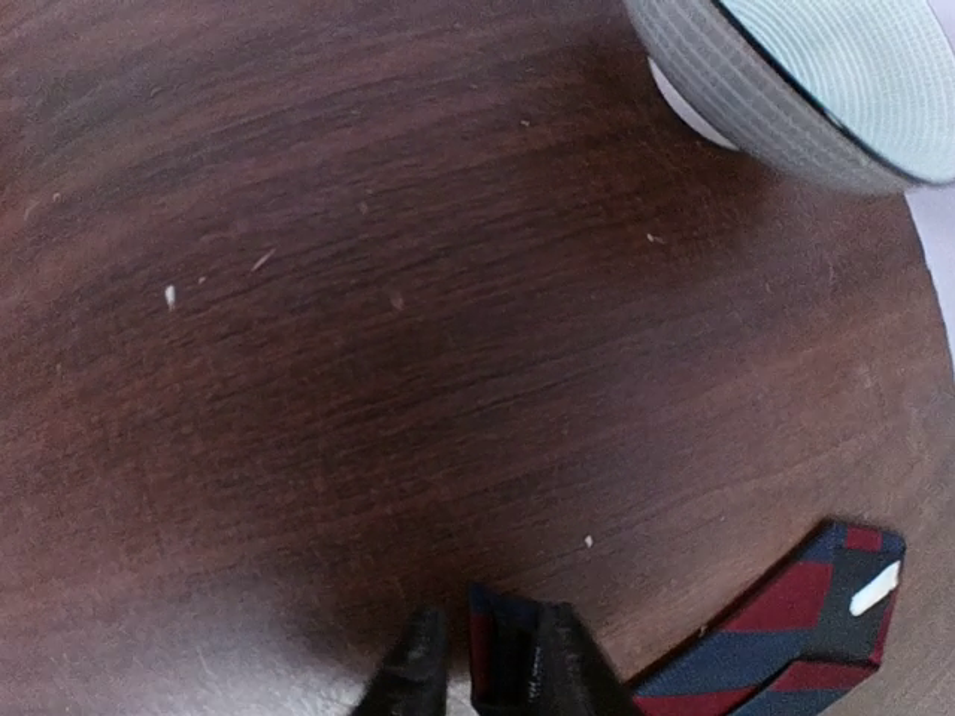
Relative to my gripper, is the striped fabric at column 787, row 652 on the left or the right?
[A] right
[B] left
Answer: A
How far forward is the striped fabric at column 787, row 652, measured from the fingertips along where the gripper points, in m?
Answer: 0.009 m
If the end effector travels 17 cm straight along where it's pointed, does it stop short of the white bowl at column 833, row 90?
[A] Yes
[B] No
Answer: B
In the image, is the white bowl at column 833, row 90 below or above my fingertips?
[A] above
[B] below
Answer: A
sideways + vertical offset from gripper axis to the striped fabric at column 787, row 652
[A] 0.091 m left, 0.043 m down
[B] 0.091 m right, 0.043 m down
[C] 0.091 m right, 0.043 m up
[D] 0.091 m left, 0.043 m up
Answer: B
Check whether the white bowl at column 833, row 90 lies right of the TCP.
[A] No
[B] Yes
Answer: B
